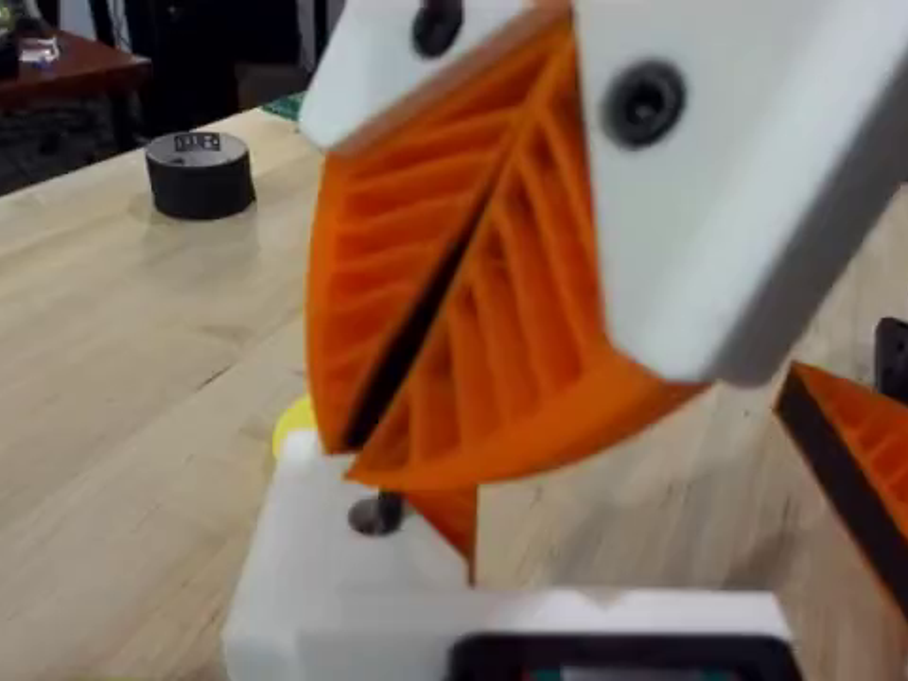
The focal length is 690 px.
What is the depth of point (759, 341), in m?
0.096
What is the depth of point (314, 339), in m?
0.146
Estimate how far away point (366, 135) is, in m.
0.138
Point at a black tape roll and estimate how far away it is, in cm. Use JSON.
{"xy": [197, 161], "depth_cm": 57.4}
